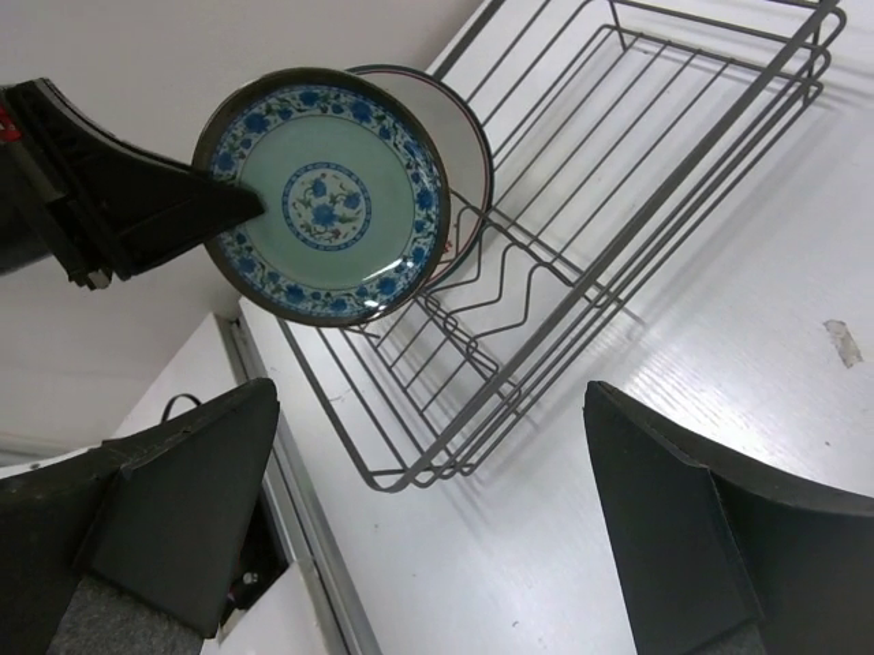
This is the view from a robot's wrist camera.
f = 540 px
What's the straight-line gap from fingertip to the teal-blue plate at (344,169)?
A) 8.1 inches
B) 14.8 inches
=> A
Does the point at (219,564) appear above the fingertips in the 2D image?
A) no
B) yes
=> A
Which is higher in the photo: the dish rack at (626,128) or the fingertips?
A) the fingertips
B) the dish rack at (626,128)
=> B
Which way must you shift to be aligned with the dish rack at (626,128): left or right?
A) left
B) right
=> B
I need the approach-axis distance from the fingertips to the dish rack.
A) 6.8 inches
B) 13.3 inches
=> B
